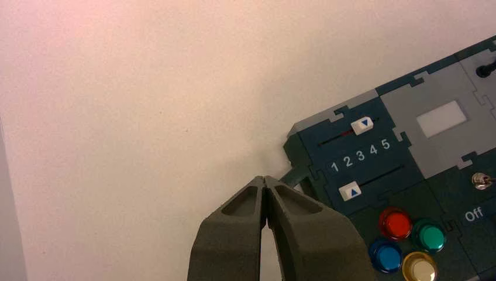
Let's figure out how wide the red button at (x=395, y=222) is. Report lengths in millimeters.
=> roughly 30 mm
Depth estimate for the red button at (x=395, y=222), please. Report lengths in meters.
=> roughly 0.249 m
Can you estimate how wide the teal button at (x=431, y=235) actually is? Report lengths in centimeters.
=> roughly 2.4 cm
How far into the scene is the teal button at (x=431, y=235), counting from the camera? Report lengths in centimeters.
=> roughly 24.5 cm
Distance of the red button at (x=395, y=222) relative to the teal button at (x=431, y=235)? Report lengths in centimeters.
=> roughly 3.5 cm
